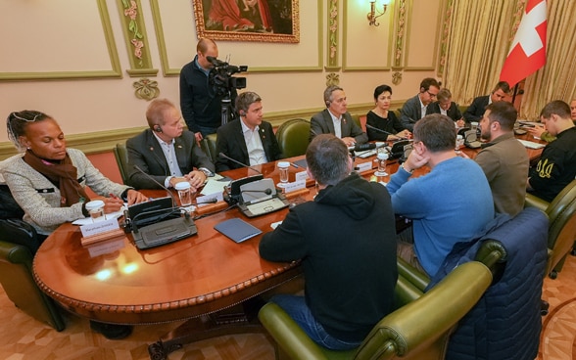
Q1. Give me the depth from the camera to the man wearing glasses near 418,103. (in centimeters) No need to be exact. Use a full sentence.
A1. Relative to the camera, the man wearing glasses near 418,103 sits at a depth of 439 centimeters.

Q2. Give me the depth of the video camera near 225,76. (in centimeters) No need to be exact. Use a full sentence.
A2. Relative to the camera, the video camera near 225,76 sits at a depth of 341 centimeters.

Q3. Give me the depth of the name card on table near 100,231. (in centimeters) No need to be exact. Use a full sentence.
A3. Relative to the camera, the name card on table near 100,231 sits at a depth of 180 centimeters.

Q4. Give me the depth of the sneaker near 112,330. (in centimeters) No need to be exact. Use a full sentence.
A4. Relative to the camera, the sneaker near 112,330 sits at a depth of 228 centimeters.

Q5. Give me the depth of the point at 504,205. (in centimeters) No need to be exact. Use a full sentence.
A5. Relative to the camera, the point at 504,205 sits at a depth of 229 centimeters.

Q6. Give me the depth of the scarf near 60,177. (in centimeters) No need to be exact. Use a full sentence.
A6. Relative to the camera, the scarf near 60,177 sits at a depth of 214 centimeters.

